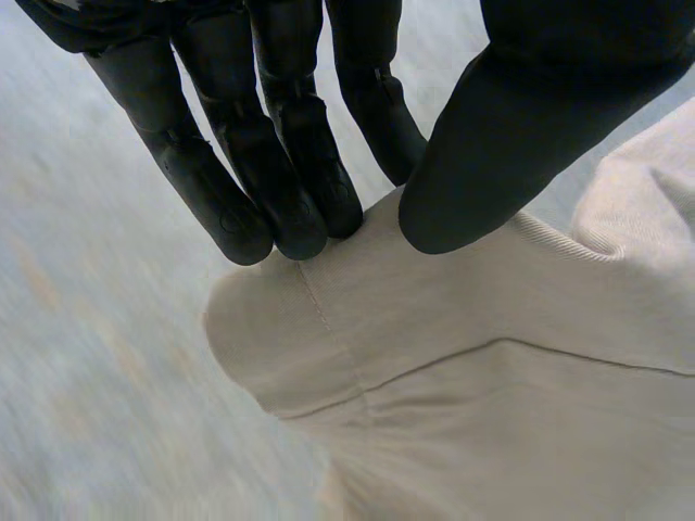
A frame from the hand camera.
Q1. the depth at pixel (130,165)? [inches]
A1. 24.1 in

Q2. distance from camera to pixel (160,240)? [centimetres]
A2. 60.2 cm

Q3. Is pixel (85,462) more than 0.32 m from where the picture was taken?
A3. yes

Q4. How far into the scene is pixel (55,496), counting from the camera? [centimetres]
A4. 52.0 cm

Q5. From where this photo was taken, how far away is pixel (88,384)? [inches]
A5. 21.6 in

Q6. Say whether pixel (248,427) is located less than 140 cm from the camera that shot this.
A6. yes

